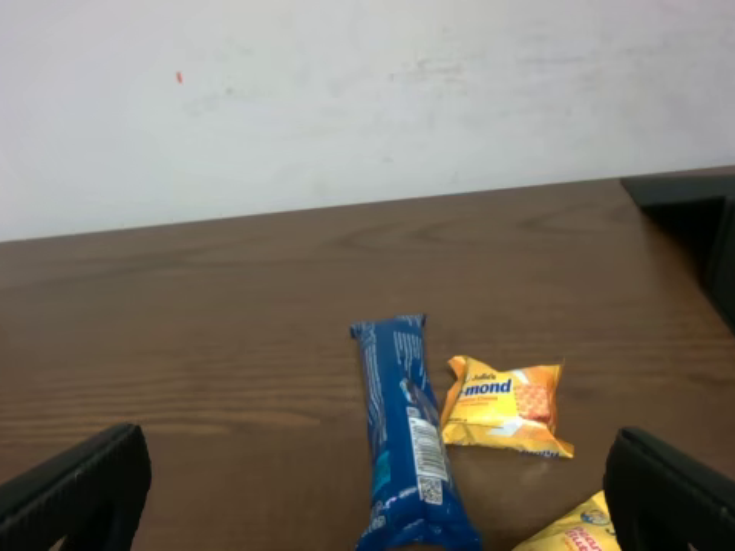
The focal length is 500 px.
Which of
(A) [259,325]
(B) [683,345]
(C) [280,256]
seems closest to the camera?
(B) [683,345]

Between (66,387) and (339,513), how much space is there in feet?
0.805

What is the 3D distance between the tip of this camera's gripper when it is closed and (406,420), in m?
0.171

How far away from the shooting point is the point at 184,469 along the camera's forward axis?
0.989 feet

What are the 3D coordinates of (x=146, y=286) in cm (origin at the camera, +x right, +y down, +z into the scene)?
(-22.0, 1.2, 49.5)

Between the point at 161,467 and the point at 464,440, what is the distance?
18.5 cm

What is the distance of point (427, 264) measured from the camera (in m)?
0.472

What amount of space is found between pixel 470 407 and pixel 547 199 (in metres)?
0.356

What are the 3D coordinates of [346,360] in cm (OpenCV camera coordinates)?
(-1.5, 6.3, 36.9)

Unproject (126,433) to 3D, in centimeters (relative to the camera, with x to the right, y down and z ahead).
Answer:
(-4.3, 2.8, 8.9)

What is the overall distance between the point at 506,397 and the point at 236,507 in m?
0.163

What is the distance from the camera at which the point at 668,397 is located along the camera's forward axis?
306 mm

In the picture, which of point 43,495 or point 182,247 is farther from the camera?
point 182,247

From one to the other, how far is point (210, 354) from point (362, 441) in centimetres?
15.5

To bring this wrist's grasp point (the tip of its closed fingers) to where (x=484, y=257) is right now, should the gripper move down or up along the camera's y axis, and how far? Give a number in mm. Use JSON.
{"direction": "up", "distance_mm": 50}

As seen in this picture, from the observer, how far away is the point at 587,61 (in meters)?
0.533

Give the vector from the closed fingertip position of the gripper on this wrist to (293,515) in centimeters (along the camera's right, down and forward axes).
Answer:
(-4.0, 9.5, 17.2)

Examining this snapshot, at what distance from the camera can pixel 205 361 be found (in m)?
0.386

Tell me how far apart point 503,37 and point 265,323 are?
38.4cm

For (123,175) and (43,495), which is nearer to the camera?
(43,495)

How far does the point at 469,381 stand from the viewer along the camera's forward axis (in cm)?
29.7

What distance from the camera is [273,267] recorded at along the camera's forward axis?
0.502 meters

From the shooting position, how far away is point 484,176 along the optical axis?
601 mm

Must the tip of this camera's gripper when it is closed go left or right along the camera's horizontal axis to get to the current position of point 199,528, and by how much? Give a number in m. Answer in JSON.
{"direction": "left", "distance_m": 0.090}

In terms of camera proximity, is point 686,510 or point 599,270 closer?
point 686,510

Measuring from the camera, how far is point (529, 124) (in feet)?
1.863

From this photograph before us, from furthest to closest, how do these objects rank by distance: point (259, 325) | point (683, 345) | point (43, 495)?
point (259, 325), point (683, 345), point (43, 495)
